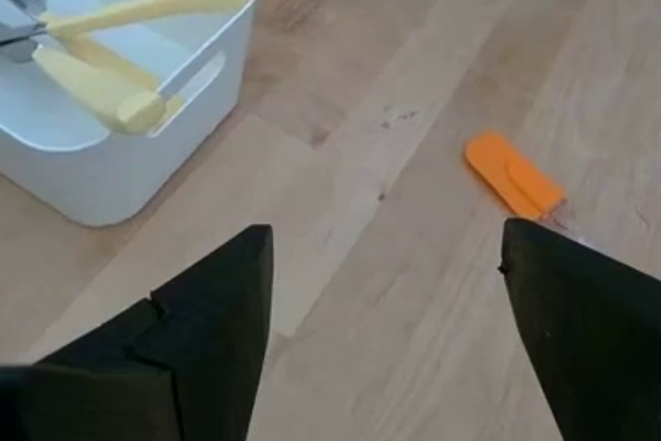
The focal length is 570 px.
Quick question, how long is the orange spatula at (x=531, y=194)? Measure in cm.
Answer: That's around 5.9 cm.
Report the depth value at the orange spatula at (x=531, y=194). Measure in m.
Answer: The orange spatula at (x=531, y=194) sits about 0.318 m away.
